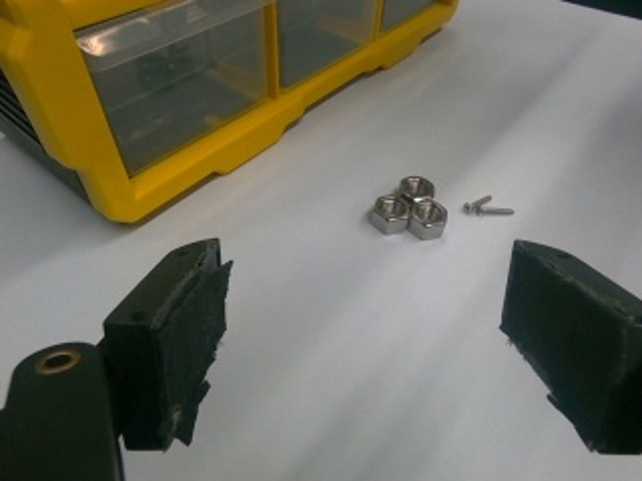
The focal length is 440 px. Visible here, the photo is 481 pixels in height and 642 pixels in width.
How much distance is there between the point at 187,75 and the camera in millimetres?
236

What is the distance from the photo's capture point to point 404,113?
13.28 inches

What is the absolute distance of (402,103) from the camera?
347 millimetres

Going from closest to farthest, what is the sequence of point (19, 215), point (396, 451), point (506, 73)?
point (396, 451) < point (19, 215) < point (506, 73)

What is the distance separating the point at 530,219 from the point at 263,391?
0.622 feet

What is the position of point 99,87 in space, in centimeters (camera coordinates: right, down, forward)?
(-10.1, -7.0, 19.8)

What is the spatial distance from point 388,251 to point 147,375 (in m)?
0.189

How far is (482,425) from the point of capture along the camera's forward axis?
0.602 ft

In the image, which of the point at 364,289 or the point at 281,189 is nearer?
the point at 364,289

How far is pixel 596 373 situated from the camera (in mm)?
72

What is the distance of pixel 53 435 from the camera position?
2.02 inches

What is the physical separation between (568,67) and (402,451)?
38.5cm

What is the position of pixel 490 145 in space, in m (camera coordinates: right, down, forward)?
(0.123, -0.069, 0.315)

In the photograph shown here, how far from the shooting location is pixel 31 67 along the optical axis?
16.3cm

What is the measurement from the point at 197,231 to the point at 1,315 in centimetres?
10.2

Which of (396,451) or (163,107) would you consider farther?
(163,107)

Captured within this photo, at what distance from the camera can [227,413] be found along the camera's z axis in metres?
0.184
